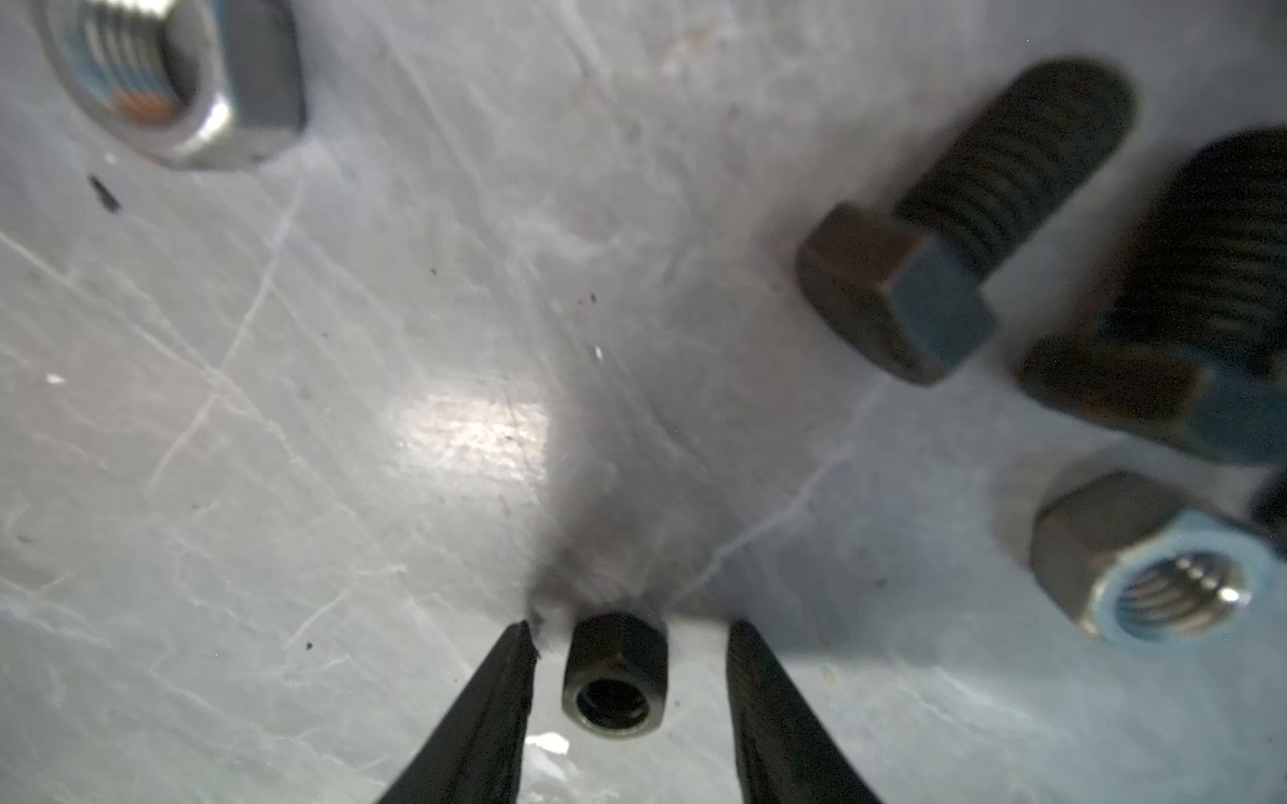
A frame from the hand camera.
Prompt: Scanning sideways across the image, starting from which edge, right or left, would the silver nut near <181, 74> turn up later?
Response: Right

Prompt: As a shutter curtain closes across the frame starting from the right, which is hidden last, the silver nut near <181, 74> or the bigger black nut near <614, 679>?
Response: The silver nut

